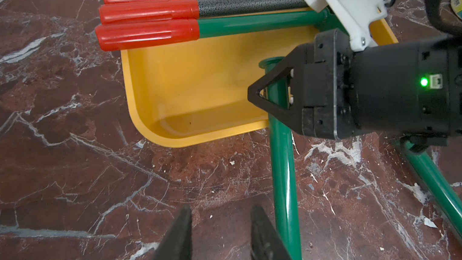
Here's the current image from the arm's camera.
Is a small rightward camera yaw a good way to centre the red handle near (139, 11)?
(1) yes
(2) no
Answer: (2)
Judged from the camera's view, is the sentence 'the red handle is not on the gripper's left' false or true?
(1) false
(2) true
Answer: (1)
